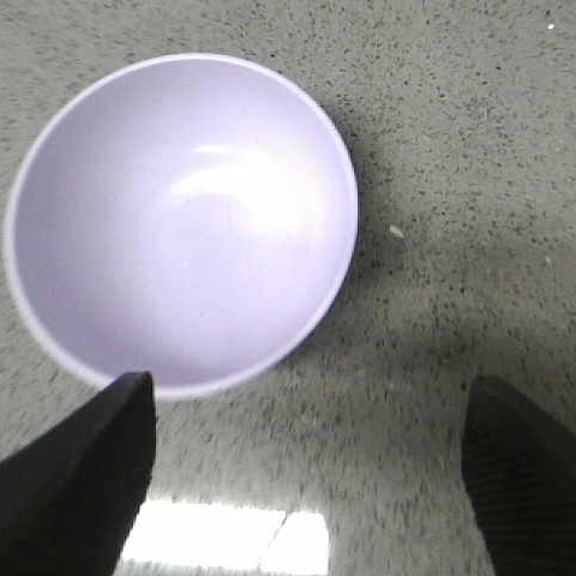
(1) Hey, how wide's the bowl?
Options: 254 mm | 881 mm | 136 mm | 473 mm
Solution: 136 mm
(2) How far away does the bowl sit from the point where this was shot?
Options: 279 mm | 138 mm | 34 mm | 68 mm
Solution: 279 mm
